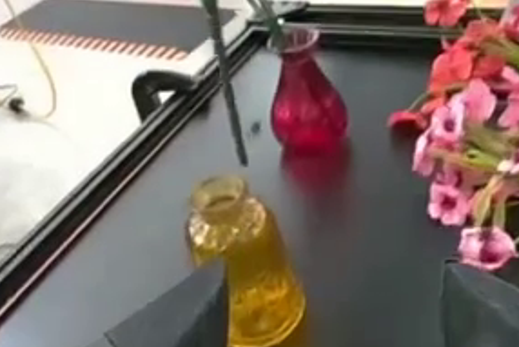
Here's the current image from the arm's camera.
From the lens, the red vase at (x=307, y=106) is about 20 in away.
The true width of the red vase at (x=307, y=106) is 2 in.
